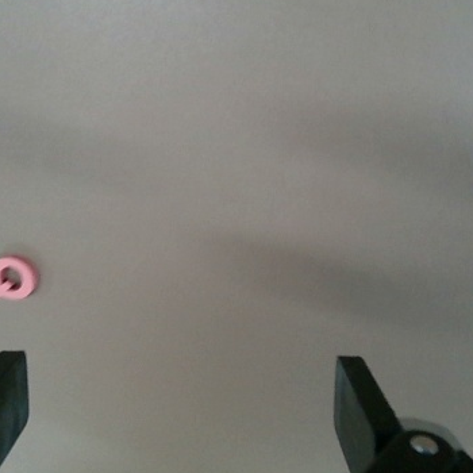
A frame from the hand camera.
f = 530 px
Operator: Quick sanity check: is the pink letter near column 12, row 279 closer than 20 centimeters to the end effector tips? (yes/no)
Robot: no
